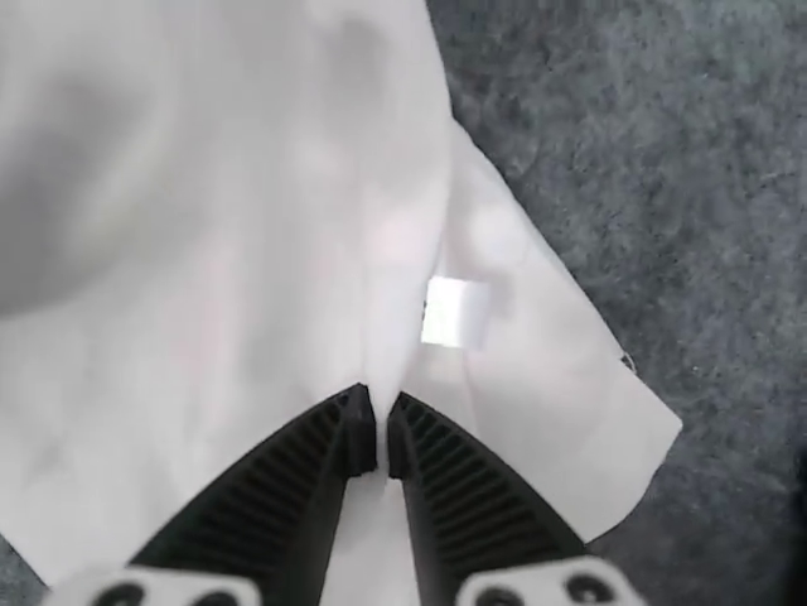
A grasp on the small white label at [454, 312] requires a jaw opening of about 1.6 centimeters.
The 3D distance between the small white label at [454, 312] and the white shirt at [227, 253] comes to 5.7 centimeters.
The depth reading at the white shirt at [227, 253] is 13.6 centimeters.
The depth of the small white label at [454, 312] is 14.2 centimeters.
